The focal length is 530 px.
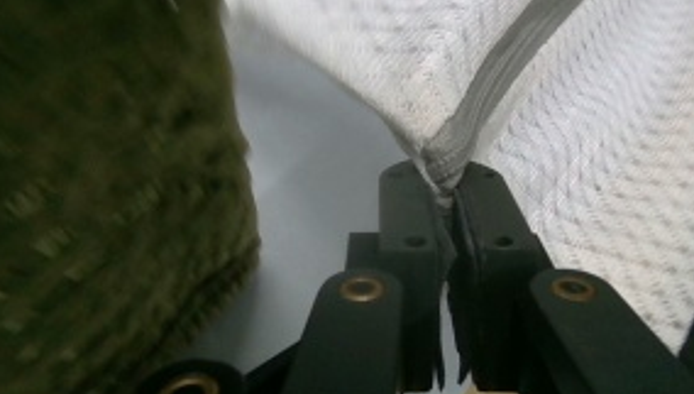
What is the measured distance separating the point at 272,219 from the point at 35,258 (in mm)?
85

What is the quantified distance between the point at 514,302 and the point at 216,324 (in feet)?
0.269

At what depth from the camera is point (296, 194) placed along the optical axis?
152mm

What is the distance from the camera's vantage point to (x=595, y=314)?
6.3 cm

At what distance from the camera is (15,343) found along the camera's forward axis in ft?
0.239

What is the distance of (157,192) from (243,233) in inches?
1.43

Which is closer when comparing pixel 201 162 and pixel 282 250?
pixel 201 162

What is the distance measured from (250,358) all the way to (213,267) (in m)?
0.031

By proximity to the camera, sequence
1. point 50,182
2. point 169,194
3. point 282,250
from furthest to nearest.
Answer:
1. point 282,250
2. point 169,194
3. point 50,182

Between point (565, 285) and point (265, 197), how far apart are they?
3.81 inches

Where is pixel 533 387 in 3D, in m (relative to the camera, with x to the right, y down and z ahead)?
(0.026, 0.026, 0.072)

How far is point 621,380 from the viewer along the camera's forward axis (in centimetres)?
5.3

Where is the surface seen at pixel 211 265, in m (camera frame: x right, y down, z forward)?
(-0.027, 0.013, 0.108)

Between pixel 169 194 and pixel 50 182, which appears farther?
pixel 169 194

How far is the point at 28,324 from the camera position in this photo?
7.2 centimetres

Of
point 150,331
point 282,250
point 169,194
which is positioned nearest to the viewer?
point 169,194

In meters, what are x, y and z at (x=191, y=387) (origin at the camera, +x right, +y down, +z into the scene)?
(-0.017, 0.021, 0.060)

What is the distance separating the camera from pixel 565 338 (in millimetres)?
60

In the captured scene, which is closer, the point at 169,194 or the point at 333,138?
the point at 169,194

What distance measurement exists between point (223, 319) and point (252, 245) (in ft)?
0.080

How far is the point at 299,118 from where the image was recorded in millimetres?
164

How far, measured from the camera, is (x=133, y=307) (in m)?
0.094

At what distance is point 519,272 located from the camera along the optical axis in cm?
7.5
